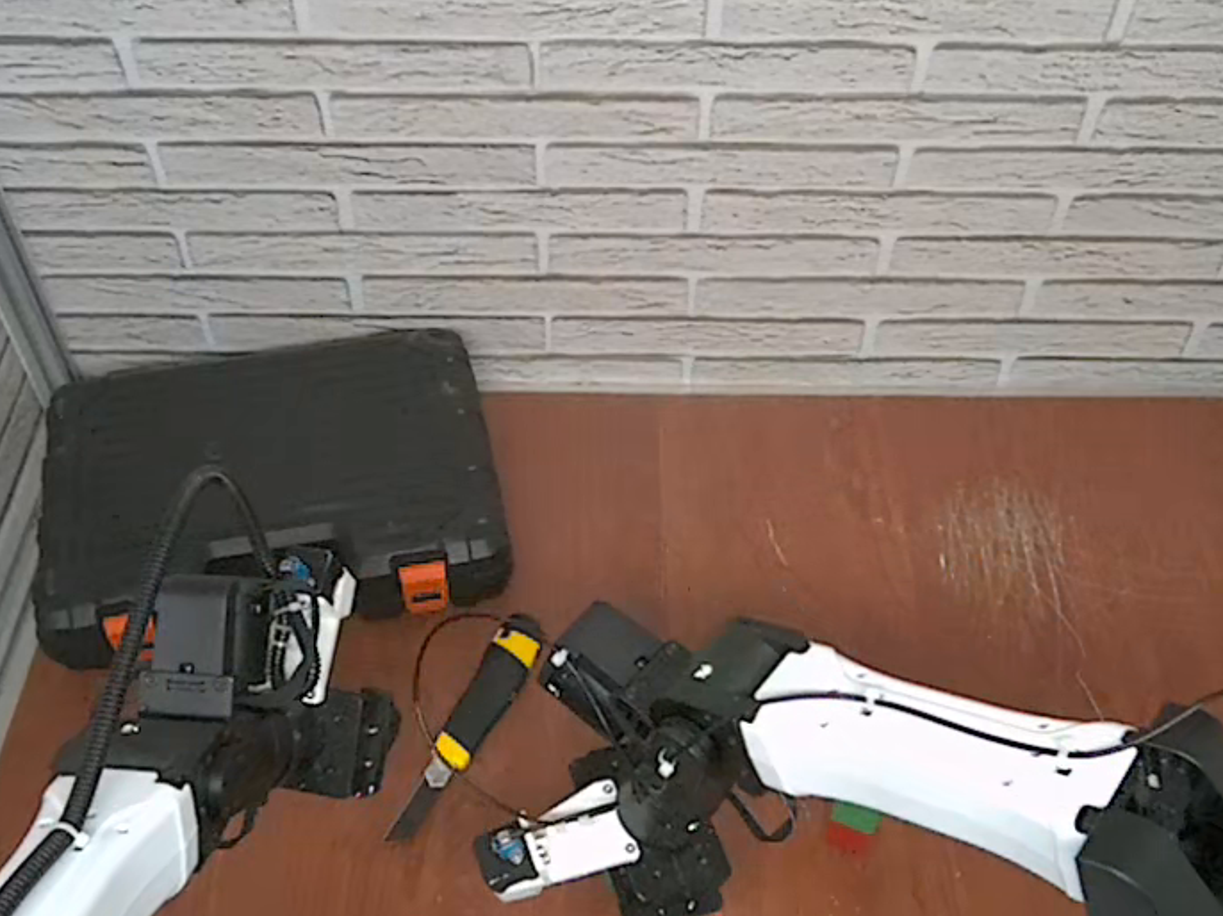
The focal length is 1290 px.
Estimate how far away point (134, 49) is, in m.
1.00
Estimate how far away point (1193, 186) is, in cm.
110.2
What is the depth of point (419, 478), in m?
1.08
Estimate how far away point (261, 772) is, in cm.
72.2
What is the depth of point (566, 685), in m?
0.74
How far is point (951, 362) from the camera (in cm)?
125.4
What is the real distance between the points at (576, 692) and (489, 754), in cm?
27.9
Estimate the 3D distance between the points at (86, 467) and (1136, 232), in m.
0.93
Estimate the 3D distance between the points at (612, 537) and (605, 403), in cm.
16.9
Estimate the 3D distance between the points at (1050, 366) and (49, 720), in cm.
95.3
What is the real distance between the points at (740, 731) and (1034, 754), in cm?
14.3
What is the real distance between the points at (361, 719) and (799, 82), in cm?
60.7
